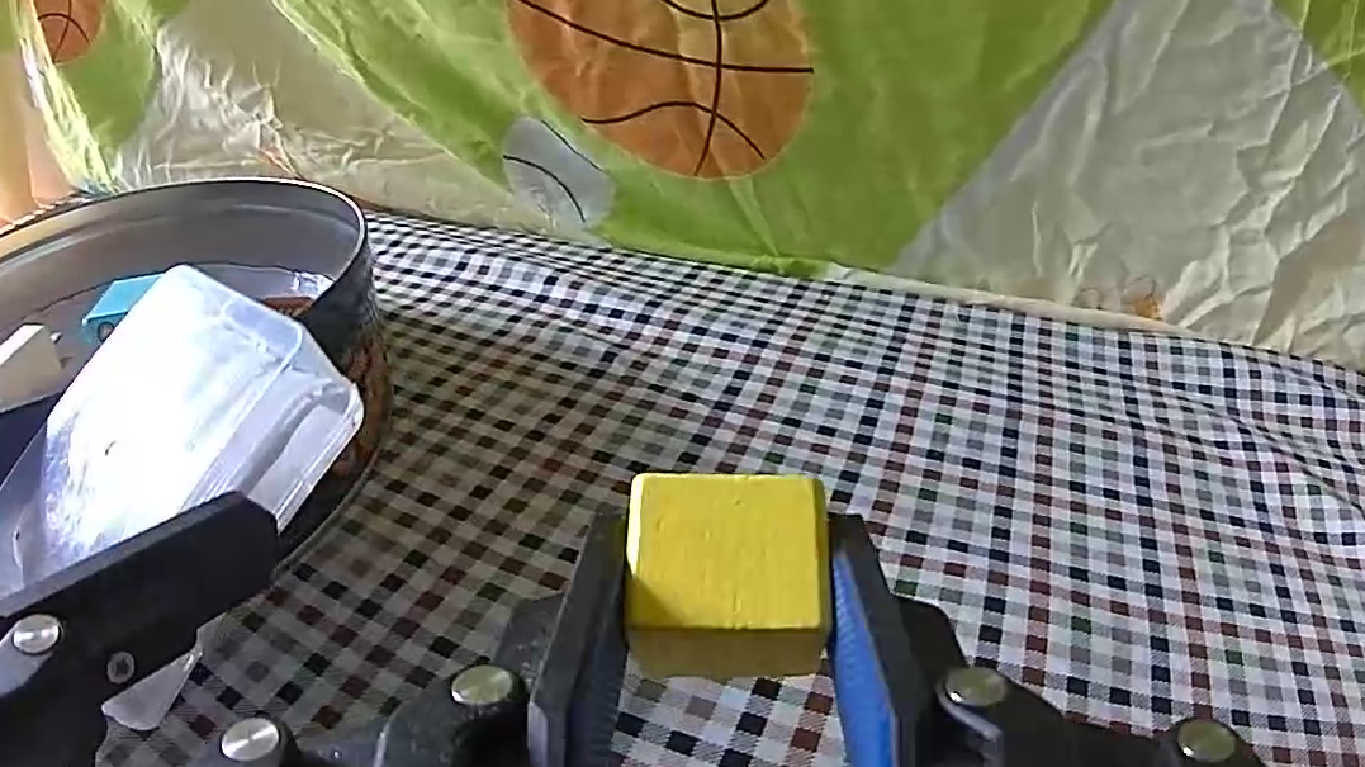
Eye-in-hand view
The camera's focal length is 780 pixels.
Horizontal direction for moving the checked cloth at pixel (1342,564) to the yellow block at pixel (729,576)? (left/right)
left
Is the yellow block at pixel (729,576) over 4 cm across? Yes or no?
no
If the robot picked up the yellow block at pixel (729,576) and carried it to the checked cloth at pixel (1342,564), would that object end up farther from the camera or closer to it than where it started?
farther
